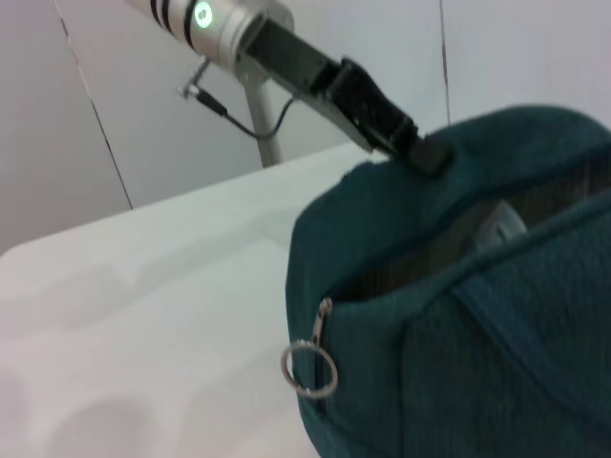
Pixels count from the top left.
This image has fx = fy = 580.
Guess how far point (52, 418) is from the lens. Roughly is fine.
Answer: About 19 in.
What's nearer the camera in this picture, point (21, 318) or point (76, 68)?
Answer: Point (21, 318).
quick q: point (19, 209) farther from cam than point (136, 304)? True or false?
Answer: True.
Are the camera and point (16, 294) separated by more than 60 in? True or false?
Answer: False.
